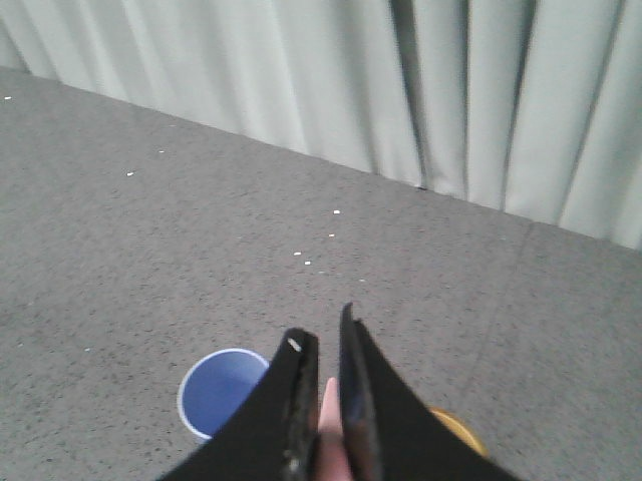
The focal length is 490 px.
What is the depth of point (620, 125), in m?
0.530
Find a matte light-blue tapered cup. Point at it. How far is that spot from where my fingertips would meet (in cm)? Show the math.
Where the fingertips would meet: pixel (330, 364), depth ≈ 11.7 cm
Matte light-blue tapered cup: pixel (217, 385), depth ≈ 43.3 cm
Ahead = object depth - fingertip depth = 43.3 - 11.7 = 31.6 cm
Right of the fingertips ≈ -9.1 cm
Down from the fingertips ≈ 10.5 cm
Distance = sqrt(ahead^2 + right^2 + down^2) = sqrt(31.6^2 + (-9.1)^2 + 10.5^2) = 34.5 cm
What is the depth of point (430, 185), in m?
0.720
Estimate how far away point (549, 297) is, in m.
0.576
